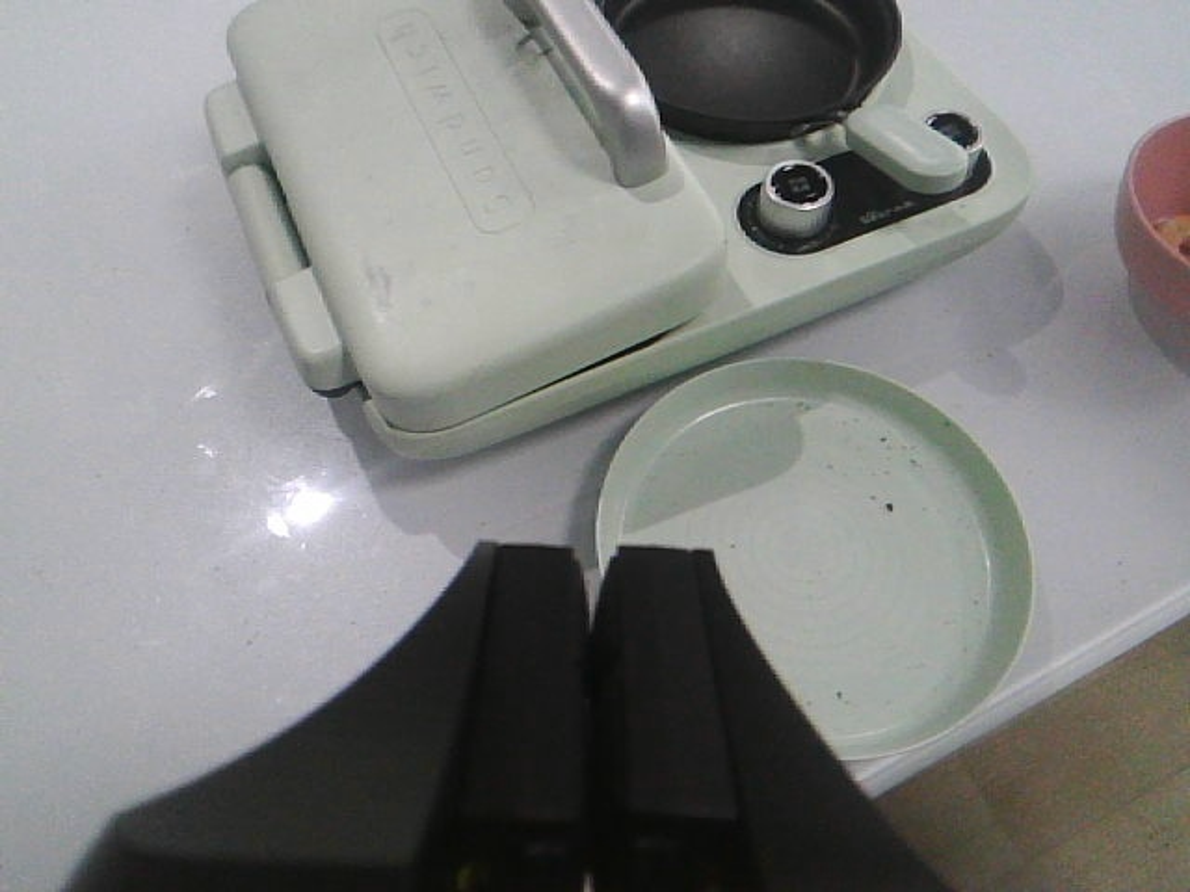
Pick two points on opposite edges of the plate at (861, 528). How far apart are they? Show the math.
True size: about 18.3 cm
Edges: (661, 401), (1005, 675)
Size in the image = sqrt((1005 - 661)^2 + (675 - 401)^2) = 440 px
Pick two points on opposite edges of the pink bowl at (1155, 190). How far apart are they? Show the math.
True size: about 10.6 cm
Edges: (1152, 129), (1152, 339)
Size in the image = 339 - 129 = 210 px
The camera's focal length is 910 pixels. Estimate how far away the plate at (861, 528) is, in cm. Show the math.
Distance from the camera = focal length * true size / size in the image = 910 * 18.3 / 440 = 37.8 cm
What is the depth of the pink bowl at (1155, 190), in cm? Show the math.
Distance from the camera = focal length * true size / size in the image = 910 * 10.6 / 210 = 45.9 cm
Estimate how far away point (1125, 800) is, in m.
1.075
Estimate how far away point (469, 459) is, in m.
0.440
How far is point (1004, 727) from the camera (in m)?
0.379
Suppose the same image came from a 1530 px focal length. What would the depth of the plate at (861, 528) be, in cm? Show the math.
Distance from the camera = focal length * true size / size in the image = 1530 * 18.3 / 440 = 63.6 cm
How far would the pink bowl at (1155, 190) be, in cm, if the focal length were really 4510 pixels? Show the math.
Distance from the camera = focal length * true size / size in the image = 4510 * 10.6 / 210 = 227.6 cm
